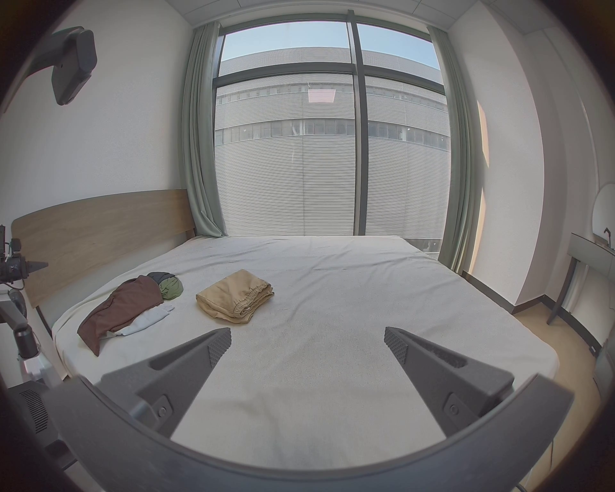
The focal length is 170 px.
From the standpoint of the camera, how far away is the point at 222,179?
1.447 meters

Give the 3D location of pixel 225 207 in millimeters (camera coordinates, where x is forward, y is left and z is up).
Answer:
(1522, 801, 389)

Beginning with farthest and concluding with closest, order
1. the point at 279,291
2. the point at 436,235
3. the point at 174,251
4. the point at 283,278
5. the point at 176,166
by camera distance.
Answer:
the point at 436,235 → the point at 176,166 → the point at 174,251 → the point at 283,278 → the point at 279,291

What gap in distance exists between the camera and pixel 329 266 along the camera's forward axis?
0.851 metres

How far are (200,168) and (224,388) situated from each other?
1612 millimetres

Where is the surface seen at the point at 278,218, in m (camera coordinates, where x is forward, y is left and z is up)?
(1.563, 0.269, 0.266)

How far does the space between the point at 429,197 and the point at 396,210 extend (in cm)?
38.6

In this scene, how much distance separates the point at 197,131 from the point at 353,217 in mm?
1684

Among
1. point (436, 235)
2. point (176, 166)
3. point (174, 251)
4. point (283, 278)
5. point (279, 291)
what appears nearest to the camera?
point (279, 291)

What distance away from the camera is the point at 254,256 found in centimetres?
100.2

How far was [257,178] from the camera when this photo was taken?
145.6 centimetres

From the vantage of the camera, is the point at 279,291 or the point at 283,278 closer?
the point at 279,291

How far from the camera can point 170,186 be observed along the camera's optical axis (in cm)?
116.3

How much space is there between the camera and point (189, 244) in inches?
47.64

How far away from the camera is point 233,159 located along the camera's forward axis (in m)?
1.398

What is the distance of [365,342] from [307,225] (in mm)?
1293

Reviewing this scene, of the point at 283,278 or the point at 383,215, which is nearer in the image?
the point at 283,278

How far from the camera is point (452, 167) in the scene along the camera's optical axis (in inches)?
45.30

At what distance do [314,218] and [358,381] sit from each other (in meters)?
1.394

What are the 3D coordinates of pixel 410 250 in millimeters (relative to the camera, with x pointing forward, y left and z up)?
(1055, -730, -29)

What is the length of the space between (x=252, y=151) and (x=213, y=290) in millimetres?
1350

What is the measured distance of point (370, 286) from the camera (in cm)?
65.1

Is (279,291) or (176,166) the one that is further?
(176,166)
